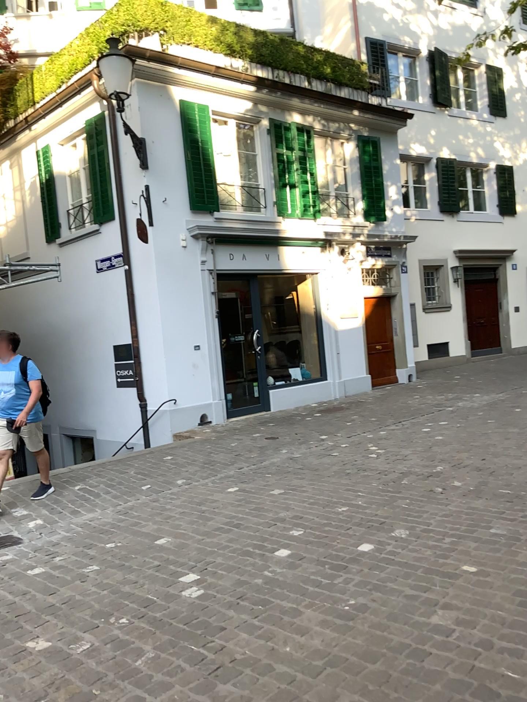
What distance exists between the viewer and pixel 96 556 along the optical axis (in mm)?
3967

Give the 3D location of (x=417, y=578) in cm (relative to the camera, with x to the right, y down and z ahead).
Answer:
(80, 122, 302)

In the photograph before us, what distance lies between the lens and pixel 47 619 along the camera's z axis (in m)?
2.99

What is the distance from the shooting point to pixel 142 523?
15.5 feet

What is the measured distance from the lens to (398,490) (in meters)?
4.71

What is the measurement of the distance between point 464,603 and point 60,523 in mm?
3522

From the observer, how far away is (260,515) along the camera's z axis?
14.9ft

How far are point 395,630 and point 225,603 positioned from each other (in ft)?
2.97

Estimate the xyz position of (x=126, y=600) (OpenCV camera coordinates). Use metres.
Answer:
(-0.73, 1.39, 3.15)

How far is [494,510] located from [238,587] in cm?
187

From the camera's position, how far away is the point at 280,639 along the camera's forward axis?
8.45 ft

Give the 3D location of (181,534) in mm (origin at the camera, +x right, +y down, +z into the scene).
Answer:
(-594, 1403, 4285)

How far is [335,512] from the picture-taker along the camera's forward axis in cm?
434

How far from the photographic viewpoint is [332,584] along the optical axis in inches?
122

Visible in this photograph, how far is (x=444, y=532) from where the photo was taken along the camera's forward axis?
12.0 feet
